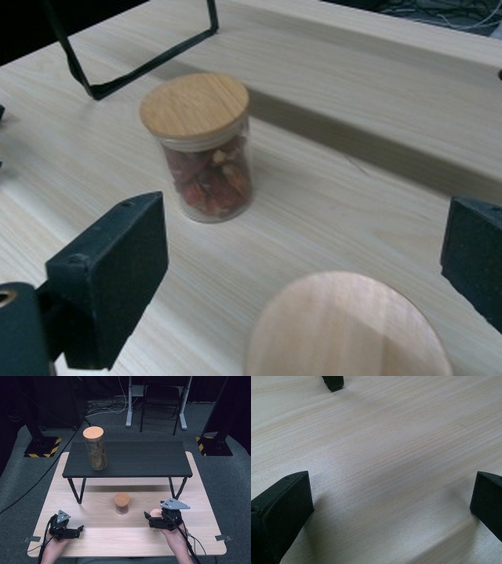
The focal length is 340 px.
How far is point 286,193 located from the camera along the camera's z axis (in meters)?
0.272

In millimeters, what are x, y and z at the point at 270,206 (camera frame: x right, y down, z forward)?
(16, 14, 265)

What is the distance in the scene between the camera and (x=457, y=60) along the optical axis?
0.384 meters

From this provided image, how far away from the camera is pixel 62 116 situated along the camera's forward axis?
0.369m

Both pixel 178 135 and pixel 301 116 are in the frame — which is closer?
pixel 178 135

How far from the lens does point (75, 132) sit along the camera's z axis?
0.349m

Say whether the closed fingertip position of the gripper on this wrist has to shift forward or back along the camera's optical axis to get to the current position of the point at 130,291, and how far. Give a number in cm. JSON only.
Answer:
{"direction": "back", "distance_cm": 3.9}

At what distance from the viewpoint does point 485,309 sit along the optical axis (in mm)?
73

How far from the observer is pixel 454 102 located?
1.088 feet

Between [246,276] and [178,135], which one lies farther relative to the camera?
[246,276]

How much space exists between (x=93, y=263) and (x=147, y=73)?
399mm

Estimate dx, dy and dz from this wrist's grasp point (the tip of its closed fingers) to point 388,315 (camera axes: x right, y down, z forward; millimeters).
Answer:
(33, 39, 6)

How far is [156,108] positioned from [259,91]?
0.598 feet

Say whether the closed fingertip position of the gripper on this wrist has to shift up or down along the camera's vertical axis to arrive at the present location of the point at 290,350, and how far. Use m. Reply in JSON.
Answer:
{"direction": "down", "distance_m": 0.048}

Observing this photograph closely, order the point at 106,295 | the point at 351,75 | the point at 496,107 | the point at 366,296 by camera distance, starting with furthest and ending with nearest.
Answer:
the point at 351,75, the point at 496,107, the point at 366,296, the point at 106,295

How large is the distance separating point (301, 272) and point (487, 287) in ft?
0.519

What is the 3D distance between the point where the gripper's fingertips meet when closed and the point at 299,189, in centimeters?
16.4

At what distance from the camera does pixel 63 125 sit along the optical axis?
1.174 feet

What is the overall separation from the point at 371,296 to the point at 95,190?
0.247 meters

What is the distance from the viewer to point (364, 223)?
246mm

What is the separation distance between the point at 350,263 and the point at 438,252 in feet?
0.201

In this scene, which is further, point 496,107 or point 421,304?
point 496,107

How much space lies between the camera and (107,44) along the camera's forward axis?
475 mm

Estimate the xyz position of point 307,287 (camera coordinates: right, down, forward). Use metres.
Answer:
(0.022, 0.038, 0.127)

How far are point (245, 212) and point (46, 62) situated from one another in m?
0.371

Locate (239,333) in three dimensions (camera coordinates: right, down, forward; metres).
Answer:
(-0.007, 0.086, 0.203)

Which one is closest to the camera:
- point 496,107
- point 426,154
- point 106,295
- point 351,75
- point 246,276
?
point 106,295
